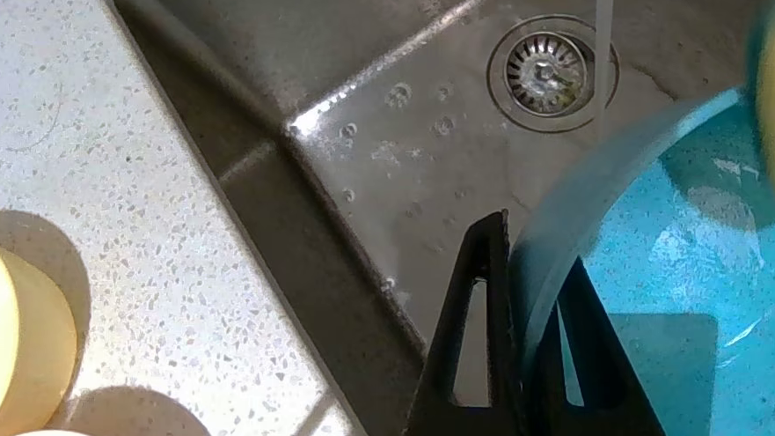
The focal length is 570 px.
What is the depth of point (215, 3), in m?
0.37
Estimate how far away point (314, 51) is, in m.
0.44
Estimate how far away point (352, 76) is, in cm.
48.5
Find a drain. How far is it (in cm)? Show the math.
Location: (543, 57)
Opposite edges: (487, 74), (594, 73)
Span in pixels = √((594 − 487)² + (74 − 73)²) = 107 px
Real span ≈ 8.9 cm
Depth = focal length × real span / span in pixels = 570 × 8.9 / 107 = 47.4 cm
